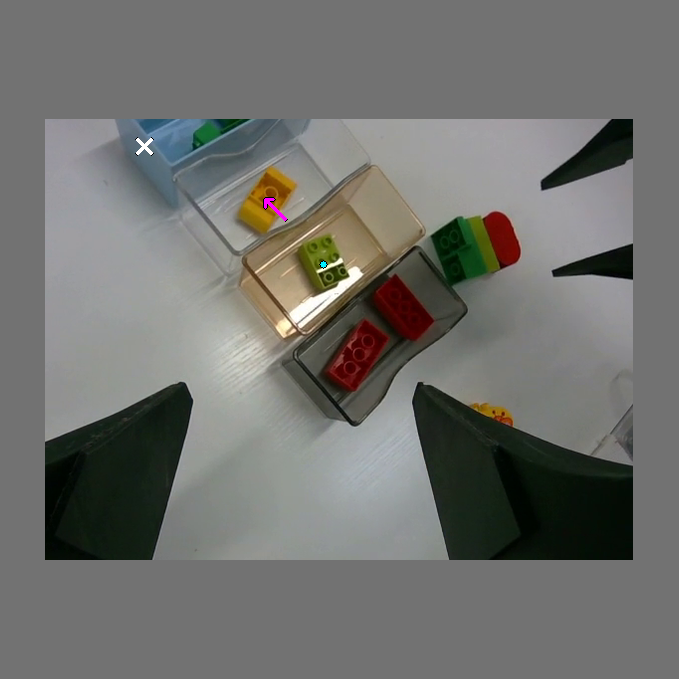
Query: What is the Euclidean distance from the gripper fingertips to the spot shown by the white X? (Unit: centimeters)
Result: 26.2
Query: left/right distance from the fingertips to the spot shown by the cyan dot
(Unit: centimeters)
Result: right: 1.3
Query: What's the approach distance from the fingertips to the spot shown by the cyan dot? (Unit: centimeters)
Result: 21.6
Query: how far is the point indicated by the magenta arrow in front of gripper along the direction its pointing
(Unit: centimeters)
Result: 25.6
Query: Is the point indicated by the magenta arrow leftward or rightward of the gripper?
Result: left
